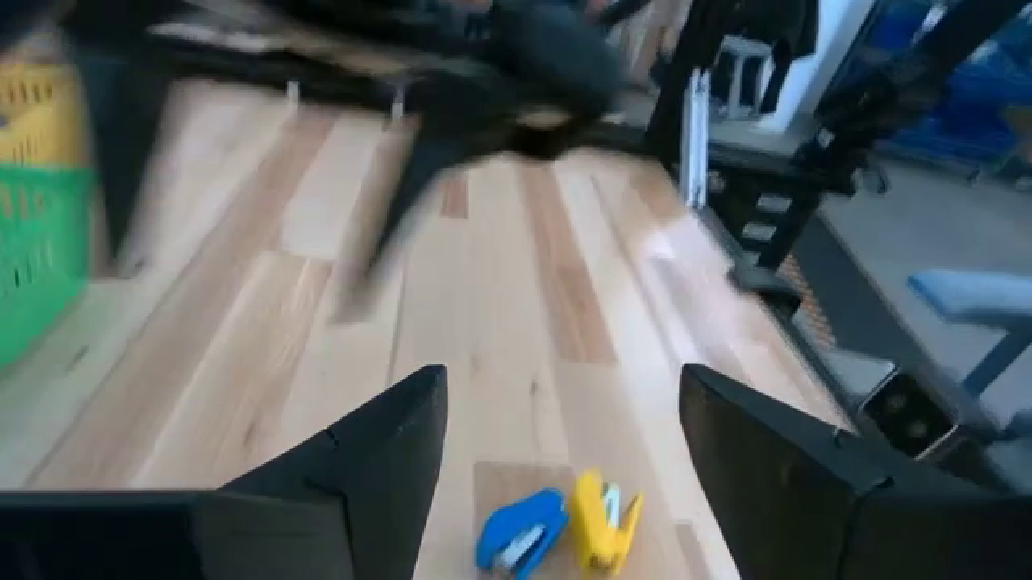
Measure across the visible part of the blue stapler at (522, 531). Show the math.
Actual size ≈ 2.3 cm
Endpoints: (497, 512), (547, 550)
Apparent size = sqrt((547 - 497)^2 + (550 - 512)^2) = 63 px
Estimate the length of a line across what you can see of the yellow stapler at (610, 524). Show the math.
Actual size ≈ 2.5 cm
Endpoints: (572, 514), (634, 531)
Apparent size = sqrt((634 - 572)^2 + (531 - 514)^2) = 64 px
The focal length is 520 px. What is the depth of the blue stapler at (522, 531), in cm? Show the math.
Distance from the camera = focal length * actual size / apparent size = 520 * 2.3 / 63 = 19.0 cm
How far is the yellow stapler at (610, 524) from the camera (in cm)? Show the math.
Distance from the camera = focal length * actual size / apparent size = 520 * 2.5 / 64 = 20.3 cm
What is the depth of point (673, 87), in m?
0.581
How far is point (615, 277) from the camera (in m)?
0.393
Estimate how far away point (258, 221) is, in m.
0.351
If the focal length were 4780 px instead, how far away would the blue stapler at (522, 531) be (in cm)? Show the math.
Distance from the camera = focal length * actual size / apparent size = 4780 * 2.3 / 63 = 174.5 cm
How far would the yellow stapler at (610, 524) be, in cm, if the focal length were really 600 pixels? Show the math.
Distance from the camera = focal length * actual size / apparent size = 600 * 2.5 / 64 = 23.4 cm
